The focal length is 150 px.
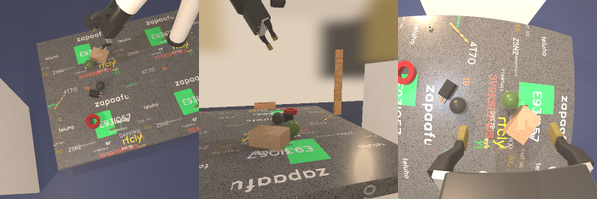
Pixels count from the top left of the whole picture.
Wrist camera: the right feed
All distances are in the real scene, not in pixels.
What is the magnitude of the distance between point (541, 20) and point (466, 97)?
119.8 centimetres

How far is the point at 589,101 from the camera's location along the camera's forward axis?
124.1cm

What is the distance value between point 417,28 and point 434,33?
2.11 inches

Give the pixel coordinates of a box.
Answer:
(522, 124)

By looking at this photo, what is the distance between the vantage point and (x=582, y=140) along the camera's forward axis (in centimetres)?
121.4

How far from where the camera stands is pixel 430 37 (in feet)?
1.095

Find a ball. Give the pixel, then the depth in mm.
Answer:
(510, 99), 323 mm

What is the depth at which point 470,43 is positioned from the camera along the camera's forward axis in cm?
35.3

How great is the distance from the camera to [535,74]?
0.382 metres

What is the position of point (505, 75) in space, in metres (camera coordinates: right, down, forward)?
(0.021, -0.060, 0.367)

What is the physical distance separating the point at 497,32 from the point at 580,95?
115.9cm

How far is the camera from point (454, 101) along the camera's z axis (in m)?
0.307

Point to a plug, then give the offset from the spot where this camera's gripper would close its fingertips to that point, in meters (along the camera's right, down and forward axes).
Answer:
(446, 90), offset (-0.123, -0.045, 0.196)

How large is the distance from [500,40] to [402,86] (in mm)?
284

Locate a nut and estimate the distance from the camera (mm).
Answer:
(429, 26), 331 mm

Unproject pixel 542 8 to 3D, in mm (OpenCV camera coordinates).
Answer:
(443, -881, 1186)

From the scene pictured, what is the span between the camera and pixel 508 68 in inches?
14.54

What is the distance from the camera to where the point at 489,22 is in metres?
0.365

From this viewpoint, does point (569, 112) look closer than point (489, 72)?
No
